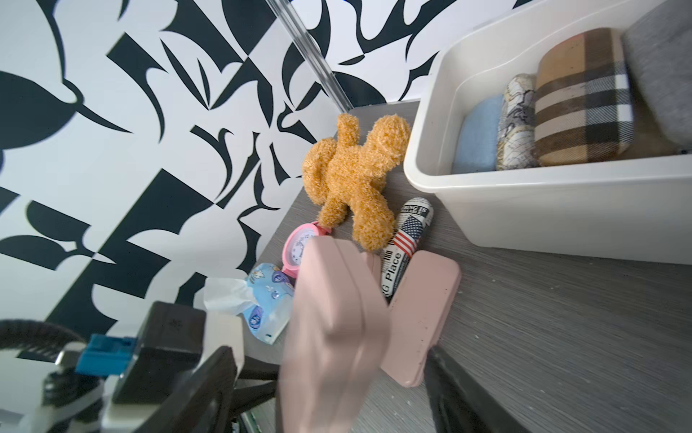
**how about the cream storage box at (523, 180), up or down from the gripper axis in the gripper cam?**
Up.

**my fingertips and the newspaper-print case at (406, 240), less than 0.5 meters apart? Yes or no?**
Yes.

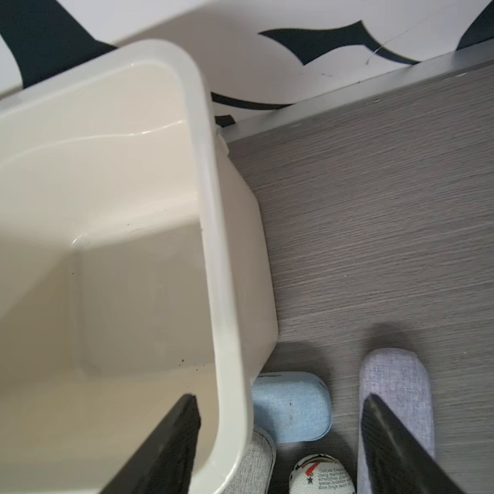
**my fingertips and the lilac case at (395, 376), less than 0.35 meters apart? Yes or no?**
Yes.

